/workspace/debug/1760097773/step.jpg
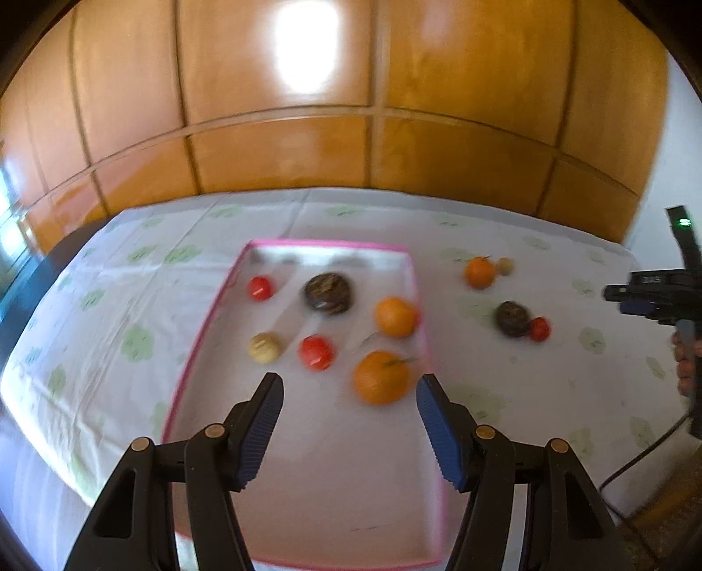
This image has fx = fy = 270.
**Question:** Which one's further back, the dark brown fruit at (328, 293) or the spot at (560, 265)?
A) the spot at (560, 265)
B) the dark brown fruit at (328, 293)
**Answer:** A

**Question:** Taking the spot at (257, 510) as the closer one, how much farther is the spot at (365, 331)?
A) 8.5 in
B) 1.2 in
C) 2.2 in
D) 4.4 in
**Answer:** D

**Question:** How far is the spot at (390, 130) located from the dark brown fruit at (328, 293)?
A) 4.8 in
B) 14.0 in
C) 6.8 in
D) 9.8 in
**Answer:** B

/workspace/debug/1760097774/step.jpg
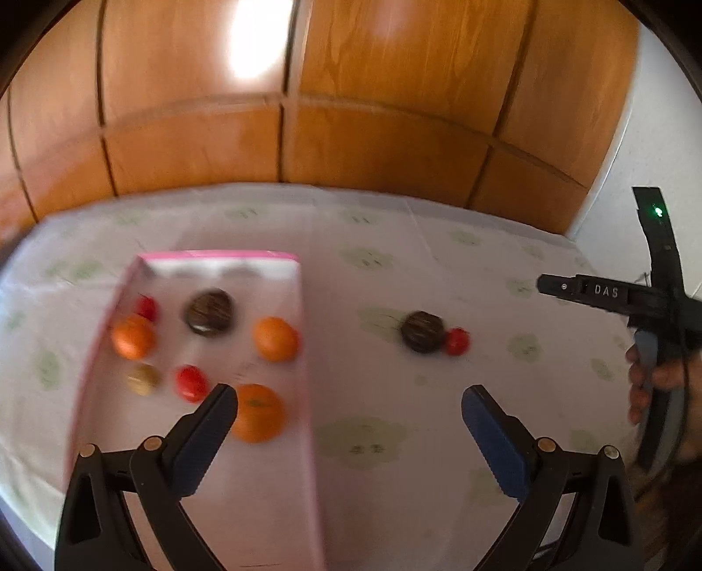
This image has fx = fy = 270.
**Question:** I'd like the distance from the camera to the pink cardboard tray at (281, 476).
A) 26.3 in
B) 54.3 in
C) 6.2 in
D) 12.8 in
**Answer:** C

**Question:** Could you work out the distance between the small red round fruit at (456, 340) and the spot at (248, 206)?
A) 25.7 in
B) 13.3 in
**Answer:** B

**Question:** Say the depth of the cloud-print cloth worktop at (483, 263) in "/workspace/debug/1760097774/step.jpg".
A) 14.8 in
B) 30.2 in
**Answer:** A

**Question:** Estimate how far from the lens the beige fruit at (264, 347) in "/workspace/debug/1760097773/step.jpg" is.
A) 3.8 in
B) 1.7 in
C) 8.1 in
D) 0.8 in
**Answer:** C

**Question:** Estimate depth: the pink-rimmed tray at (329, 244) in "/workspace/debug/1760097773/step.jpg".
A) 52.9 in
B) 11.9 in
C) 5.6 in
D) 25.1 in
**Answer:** B

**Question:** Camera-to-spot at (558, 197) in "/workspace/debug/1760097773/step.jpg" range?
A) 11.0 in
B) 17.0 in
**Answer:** B

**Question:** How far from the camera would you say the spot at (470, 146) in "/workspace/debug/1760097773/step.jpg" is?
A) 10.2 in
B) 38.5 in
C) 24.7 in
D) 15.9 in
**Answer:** D

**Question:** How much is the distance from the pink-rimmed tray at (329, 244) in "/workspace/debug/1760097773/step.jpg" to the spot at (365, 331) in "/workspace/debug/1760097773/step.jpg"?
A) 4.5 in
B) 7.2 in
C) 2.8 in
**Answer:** A

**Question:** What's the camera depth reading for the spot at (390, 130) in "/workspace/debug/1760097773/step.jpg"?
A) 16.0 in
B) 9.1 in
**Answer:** A

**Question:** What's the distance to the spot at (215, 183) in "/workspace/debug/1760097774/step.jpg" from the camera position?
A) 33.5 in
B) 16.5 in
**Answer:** B

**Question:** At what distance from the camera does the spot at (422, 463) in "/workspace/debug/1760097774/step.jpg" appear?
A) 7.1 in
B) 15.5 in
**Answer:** A

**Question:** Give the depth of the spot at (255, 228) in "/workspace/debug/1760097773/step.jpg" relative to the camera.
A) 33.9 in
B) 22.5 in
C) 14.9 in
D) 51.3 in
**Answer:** C

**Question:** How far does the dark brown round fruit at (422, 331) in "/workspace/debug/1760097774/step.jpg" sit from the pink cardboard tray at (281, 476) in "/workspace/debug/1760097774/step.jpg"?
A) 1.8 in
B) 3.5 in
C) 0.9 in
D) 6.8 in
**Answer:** D

